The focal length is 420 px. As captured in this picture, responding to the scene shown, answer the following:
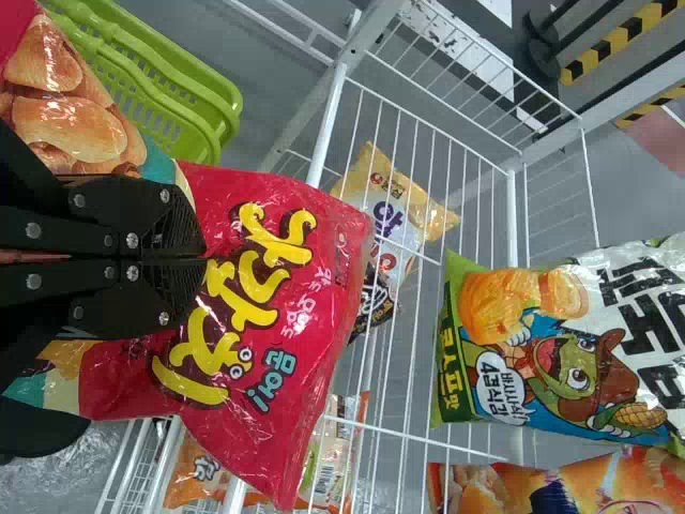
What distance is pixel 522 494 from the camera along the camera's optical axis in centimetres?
28.8

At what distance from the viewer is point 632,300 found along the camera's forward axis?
0.287 metres

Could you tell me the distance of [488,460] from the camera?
1.206 ft

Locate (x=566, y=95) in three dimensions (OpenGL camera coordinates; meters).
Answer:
(1.553, 1.127, -2.962)

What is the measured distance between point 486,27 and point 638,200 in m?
1.606

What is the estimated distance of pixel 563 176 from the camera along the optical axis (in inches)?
95.35

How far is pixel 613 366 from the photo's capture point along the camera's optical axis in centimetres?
27.1

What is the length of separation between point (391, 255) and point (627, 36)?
9.284 ft

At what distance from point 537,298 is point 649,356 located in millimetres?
77

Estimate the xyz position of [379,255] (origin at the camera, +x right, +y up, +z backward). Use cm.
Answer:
(4.3, -0.1, -56.3)

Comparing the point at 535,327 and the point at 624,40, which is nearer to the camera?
the point at 535,327

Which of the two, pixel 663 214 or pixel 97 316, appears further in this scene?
pixel 663 214

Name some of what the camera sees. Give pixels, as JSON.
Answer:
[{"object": "Jagalchi snack", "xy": [252, 311]}]

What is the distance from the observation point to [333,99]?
40.7 centimetres

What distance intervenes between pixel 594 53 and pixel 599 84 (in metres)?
0.266

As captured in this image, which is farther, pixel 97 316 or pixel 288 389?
pixel 288 389

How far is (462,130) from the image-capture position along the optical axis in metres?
2.126

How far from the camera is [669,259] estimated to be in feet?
0.975
